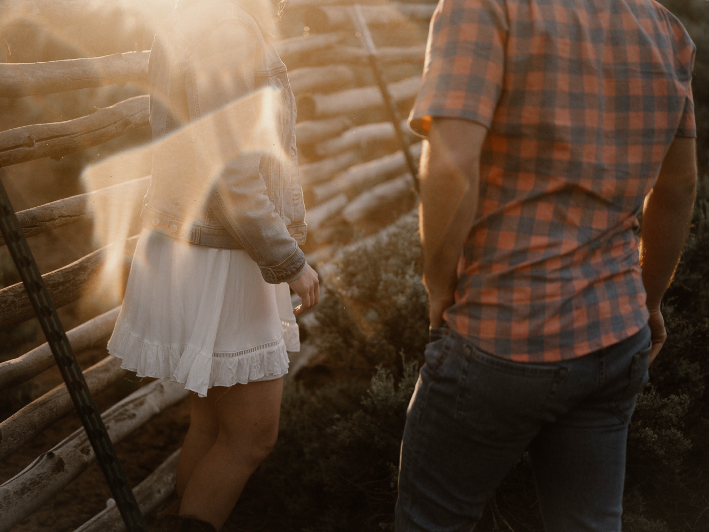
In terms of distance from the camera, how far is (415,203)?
255 inches

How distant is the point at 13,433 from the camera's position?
215cm

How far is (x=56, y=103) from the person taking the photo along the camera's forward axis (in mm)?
5316

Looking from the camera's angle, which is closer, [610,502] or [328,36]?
[610,502]

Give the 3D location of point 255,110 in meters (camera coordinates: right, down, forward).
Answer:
(-0.27, -0.43, 1.54)

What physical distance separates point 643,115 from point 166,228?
4.13ft

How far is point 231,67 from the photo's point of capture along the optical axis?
1459 millimetres

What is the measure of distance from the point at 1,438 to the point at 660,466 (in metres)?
2.76

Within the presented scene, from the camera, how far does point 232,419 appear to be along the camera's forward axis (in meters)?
1.76

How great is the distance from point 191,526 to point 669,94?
1730mm

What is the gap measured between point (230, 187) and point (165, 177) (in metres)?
0.28

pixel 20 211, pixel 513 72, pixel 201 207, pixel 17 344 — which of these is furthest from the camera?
pixel 17 344

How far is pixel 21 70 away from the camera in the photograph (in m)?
2.08

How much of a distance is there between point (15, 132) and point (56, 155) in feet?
0.64

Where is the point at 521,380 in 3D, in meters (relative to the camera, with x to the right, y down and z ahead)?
(0.32, 0.22, 1.10)

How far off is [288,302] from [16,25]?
1533mm

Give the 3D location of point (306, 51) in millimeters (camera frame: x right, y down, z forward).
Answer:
(-429, -1904, 5009)

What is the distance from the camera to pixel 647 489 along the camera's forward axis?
2709 millimetres

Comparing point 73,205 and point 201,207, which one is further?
point 73,205

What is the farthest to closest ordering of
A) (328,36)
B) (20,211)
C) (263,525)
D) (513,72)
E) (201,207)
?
(328,36), (263,525), (20,211), (201,207), (513,72)

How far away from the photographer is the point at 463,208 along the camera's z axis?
3.60 ft

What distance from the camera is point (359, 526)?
270 cm

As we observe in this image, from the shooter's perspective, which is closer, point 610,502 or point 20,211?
point 610,502
